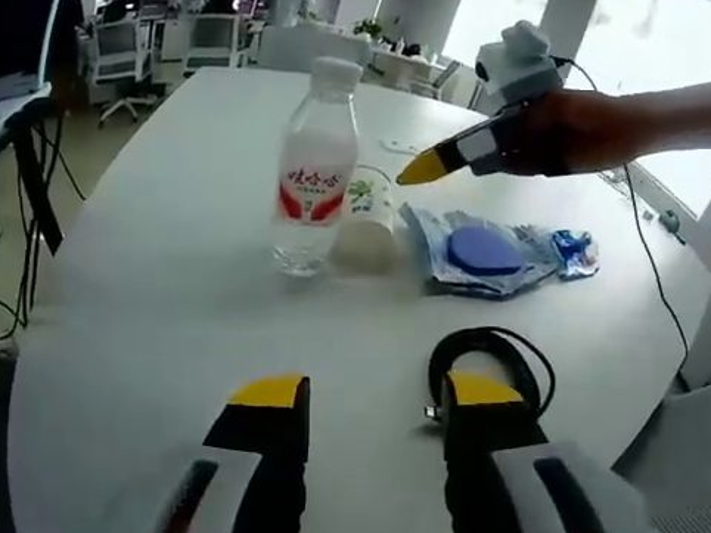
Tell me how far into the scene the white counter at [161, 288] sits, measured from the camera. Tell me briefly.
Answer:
The white counter at [161, 288] has a depth from the camera of 0.219 metres.
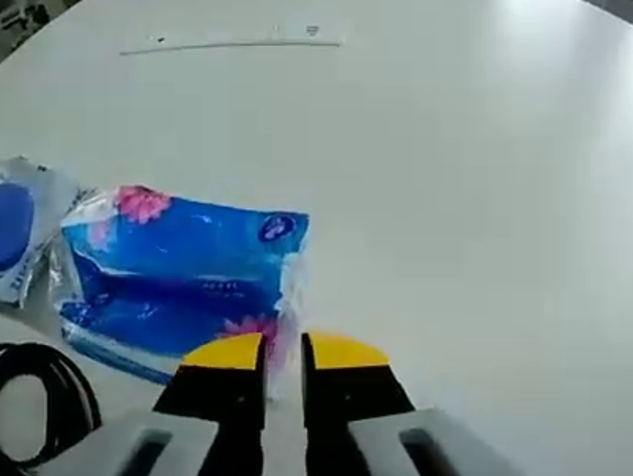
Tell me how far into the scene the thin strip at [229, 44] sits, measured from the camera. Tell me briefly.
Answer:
The thin strip at [229, 44] has a depth from the camera of 0.325 metres.
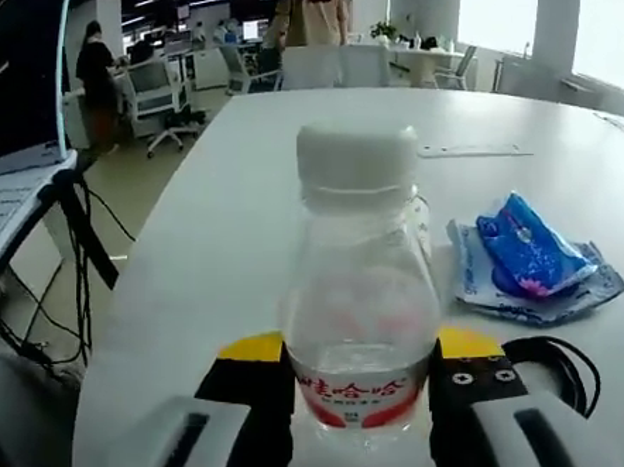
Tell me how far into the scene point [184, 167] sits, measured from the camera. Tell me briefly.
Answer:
Point [184, 167] has a depth from the camera of 0.518 metres.
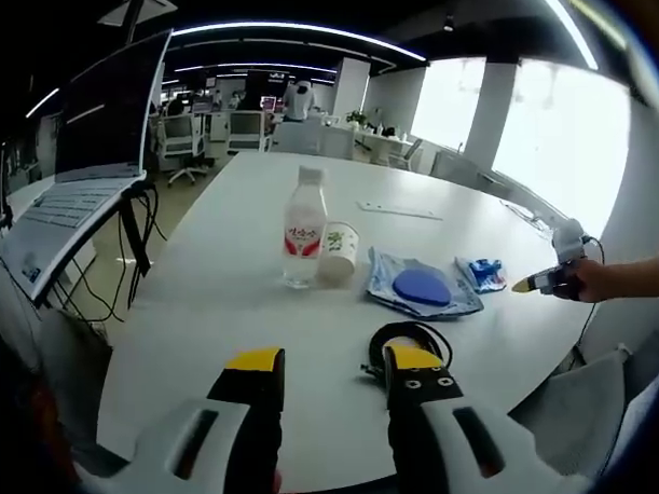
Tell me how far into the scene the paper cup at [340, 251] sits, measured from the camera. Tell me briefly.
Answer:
The paper cup at [340, 251] has a depth from the camera of 0.334 metres.
